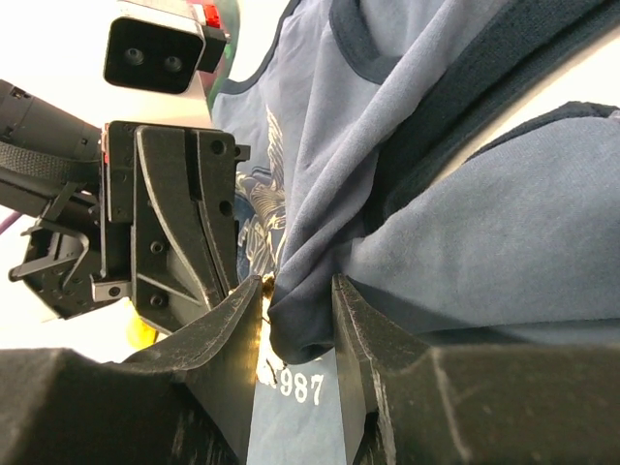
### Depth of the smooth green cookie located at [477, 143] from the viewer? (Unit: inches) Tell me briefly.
I don't see a smooth green cookie.

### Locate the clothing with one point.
[320, 300]

